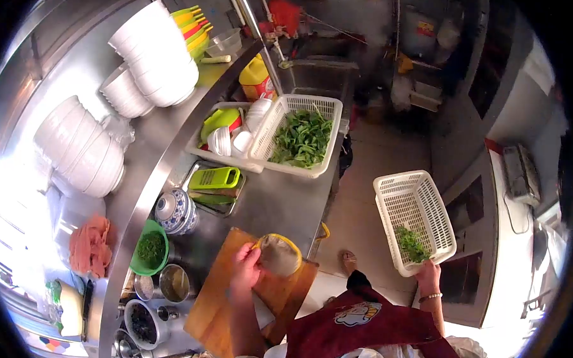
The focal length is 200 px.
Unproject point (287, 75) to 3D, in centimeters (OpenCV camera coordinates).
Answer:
(1.1, -73.4, 124.6)

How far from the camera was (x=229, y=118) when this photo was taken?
802mm

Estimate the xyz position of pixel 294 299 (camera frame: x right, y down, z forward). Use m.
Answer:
(0.028, 0.348, 0.489)

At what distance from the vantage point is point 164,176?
13.99 inches

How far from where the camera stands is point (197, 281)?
646 mm

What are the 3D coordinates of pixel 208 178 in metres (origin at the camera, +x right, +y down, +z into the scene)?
(-0.343, -0.002, 0.808)

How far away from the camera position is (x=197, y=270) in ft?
2.179

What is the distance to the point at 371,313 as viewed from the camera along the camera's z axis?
0.265 m

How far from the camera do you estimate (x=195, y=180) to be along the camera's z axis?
0.833 m

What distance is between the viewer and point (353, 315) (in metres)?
0.279

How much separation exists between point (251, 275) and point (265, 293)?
0.683 ft

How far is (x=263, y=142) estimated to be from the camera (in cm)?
69.7

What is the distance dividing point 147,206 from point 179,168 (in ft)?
1.817

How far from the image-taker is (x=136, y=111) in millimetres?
441
